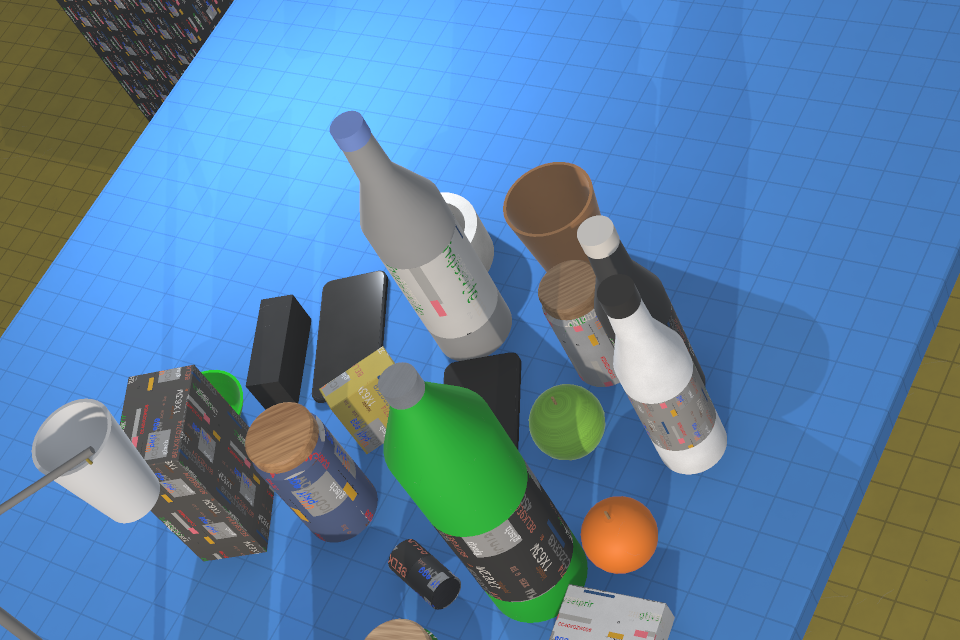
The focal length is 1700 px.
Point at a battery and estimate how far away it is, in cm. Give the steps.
Position in the image: (424, 574)
Edge pixels: (395, 547), (453, 600)
Size in pixels = sqrt((453 - 395)^2 + (600 - 547)^2) = 79 px
Physical size ≈ 6.9 cm
Depth = focal length * physical size / size in pixels = 1700 * 6.9 / 79 = 148.5 cm
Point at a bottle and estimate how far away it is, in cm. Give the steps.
Position in the image: (479, 494)
Edge pixels: (431, 522), (521, 455)
Size in pixels = sqrt((521 - 431)^2 + (522 - 455)^2) = 112 px
Physical size ≈ 8.5 cm
Depth = focal length * physical size / size in pixels = 1700 * 8.5 / 112 = 129.0 cm
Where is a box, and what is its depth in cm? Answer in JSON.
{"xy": [361, 400], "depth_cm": 152.9}
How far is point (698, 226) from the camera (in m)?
1.59
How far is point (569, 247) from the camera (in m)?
1.53
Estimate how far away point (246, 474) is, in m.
1.54
